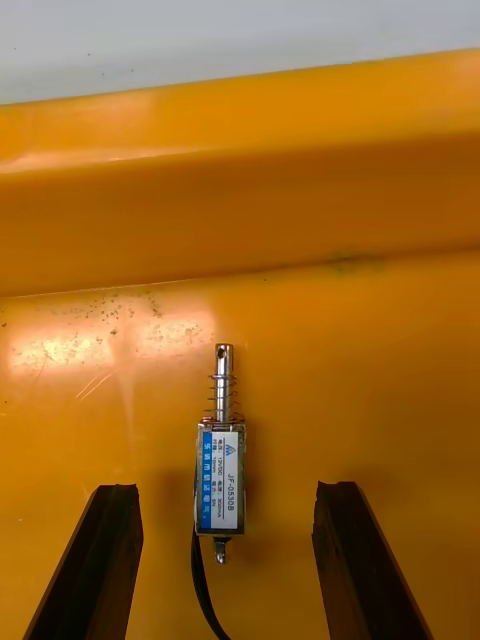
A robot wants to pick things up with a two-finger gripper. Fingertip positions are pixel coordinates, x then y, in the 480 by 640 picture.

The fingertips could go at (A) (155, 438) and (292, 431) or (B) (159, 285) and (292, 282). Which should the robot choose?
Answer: A

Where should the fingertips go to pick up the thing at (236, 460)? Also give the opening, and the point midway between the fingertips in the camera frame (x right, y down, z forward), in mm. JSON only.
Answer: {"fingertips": [[165, 430], [284, 432]], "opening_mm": 37, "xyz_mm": [-2, 37, 121]}

